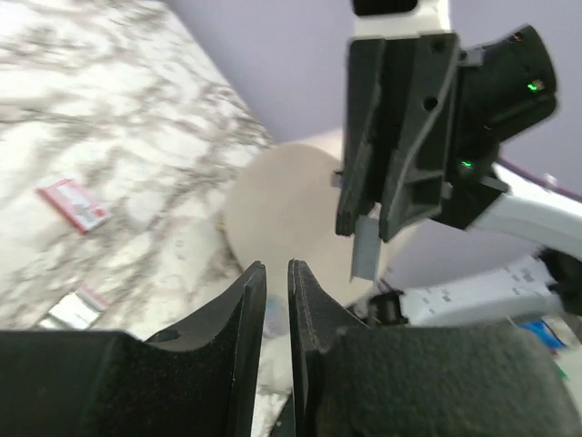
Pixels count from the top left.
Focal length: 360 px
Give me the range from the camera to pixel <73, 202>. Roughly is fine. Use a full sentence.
Along the camera's viewing axis, pixel <73, 202> is 407 mm out.
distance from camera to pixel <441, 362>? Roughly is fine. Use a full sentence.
The range from the camera to pixel <441, 362> is 32 mm.
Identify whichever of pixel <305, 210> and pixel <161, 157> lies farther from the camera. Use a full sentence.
As for pixel <305, 210> and pixel <161, 157>, the farther away is pixel <161, 157>.
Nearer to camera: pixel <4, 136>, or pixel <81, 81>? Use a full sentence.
Of the two, pixel <4, 136> and pixel <81, 81>, the one nearest the camera is pixel <4, 136>.
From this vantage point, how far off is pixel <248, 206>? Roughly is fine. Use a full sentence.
From the lens, pixel <248, 206> is about 488 mm away.
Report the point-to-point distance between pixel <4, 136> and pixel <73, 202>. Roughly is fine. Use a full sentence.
Between pixel <4, 136> and pixel <73, 202>, the distance is 105 mm.
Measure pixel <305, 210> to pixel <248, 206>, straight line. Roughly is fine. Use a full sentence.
The real-world distance between pixel <305, 210> and pixel <248, 206> is approximately 89 mm.
